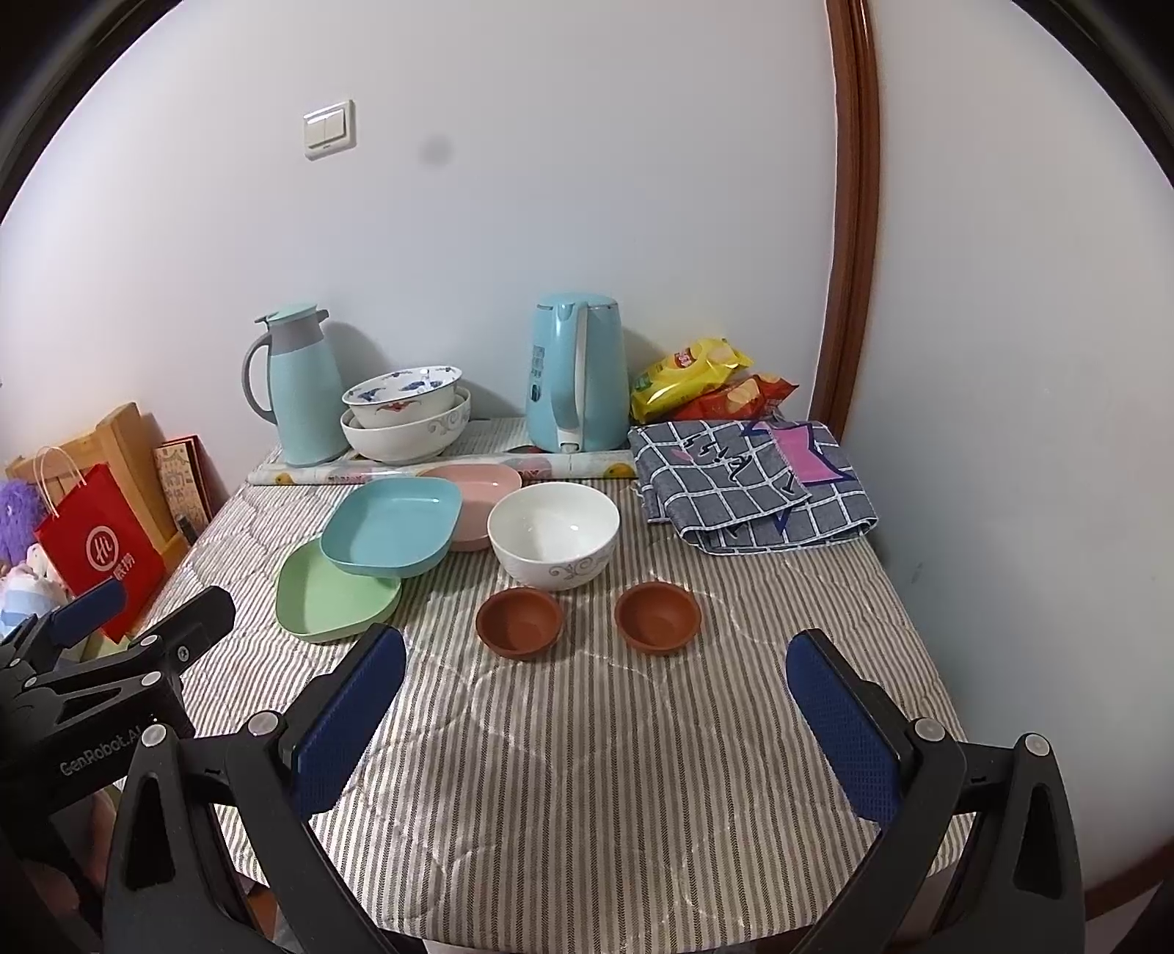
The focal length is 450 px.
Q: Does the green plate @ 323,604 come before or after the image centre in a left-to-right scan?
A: before
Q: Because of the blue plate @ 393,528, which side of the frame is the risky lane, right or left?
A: left
